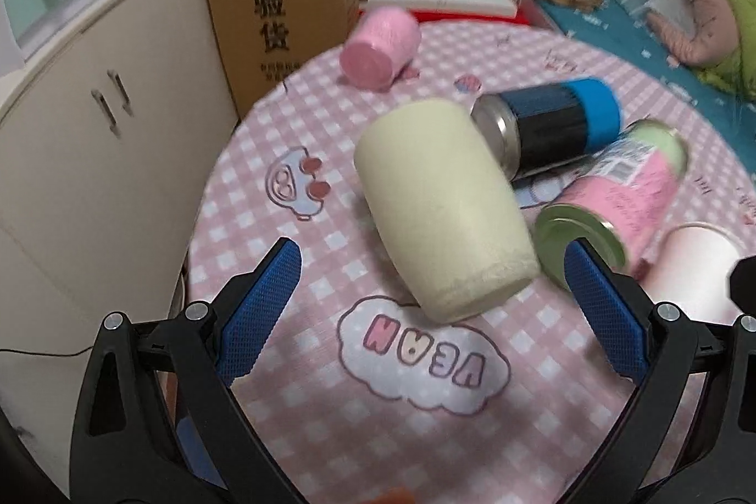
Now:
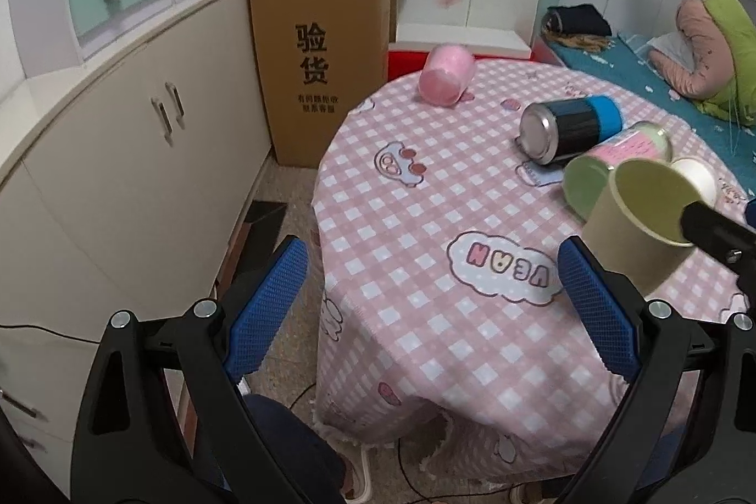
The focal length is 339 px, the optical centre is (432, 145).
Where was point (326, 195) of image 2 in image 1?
[202, 230]
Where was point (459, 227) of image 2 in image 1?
[360, 288]
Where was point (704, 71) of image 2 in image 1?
[706, 38]
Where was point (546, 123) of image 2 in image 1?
[502, 126]
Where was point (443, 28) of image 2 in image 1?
out of view
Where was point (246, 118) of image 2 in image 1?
[206, 94]
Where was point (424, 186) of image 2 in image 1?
[322, 219]
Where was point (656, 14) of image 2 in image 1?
out of view
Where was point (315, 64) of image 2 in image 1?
[274, 30]
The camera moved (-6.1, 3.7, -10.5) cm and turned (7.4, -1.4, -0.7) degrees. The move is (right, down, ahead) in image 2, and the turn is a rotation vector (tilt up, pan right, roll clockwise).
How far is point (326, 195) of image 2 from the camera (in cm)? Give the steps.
Match in image 1: (202, 230)
Lens distortion: too large to triangulate
Depth ≈ 28.9 cm
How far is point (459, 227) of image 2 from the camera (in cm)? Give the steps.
Match in image 1: (360, 288)
Lens distortion: too large to triangulate
Depth ≈ 27.4 cm
